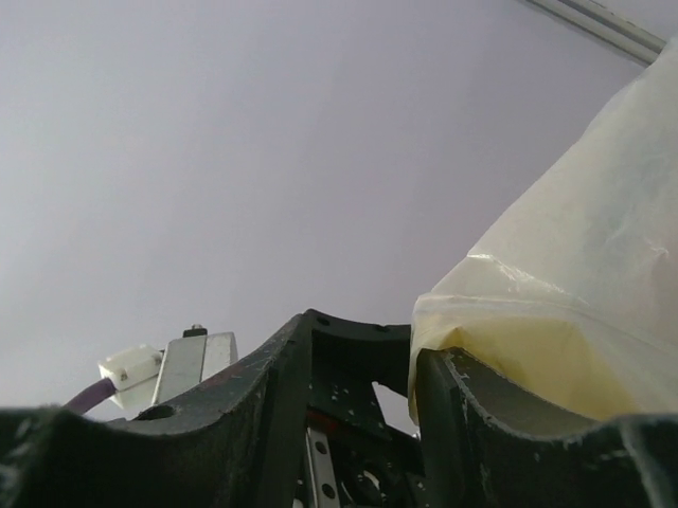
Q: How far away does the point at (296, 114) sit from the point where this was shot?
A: roughly 65.7 cm
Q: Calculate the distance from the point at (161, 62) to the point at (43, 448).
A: roughly 71.5 cm
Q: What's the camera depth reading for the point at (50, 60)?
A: roughly 65.2 cm
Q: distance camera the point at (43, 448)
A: roughly 3.3 cm
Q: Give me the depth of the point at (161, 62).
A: roughly 65.2 cm
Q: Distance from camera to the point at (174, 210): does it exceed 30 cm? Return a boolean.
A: true
